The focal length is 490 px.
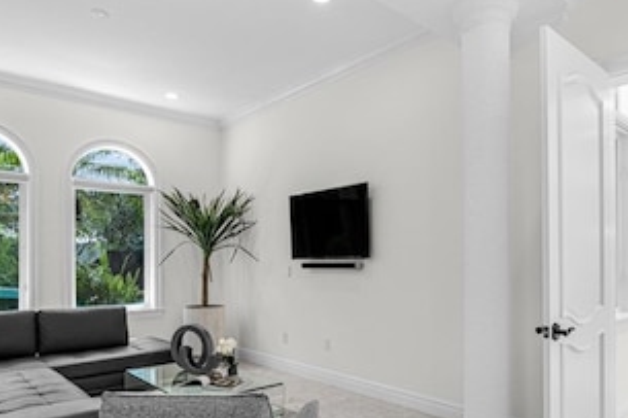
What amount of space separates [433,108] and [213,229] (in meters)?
3.12

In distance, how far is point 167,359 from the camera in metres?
4.44

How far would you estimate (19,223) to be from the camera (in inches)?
217

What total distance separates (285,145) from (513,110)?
9.10ft

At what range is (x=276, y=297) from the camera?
5.57m

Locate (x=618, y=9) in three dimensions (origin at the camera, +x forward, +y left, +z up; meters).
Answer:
(2.84, -1.81, 1.17)

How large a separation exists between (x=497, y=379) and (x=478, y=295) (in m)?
0.52

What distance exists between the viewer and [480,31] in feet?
9.65

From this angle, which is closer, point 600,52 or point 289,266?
point 600,52

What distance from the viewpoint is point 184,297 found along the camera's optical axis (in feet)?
20.8

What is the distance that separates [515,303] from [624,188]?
55.8 inches

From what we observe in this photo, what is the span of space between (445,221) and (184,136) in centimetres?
395

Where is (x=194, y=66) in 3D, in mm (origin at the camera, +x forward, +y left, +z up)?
(5114, 1064, 1288)

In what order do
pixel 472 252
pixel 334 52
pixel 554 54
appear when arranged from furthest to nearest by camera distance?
pixel 334 52 > pixel 472 252 > pixel 554 54

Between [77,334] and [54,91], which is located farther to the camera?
[54,91]

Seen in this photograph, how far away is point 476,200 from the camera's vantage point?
2.85 meters

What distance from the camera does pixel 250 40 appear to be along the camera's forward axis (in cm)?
445

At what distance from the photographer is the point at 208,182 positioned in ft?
21.8

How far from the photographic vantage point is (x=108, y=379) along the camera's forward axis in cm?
422

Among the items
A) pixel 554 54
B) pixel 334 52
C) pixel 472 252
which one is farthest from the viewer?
pixel 334 52

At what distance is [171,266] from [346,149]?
2866 millimetres

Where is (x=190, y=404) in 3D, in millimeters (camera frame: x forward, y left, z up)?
(1562, 380, -630)

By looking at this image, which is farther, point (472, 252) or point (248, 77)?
point (248, 77)
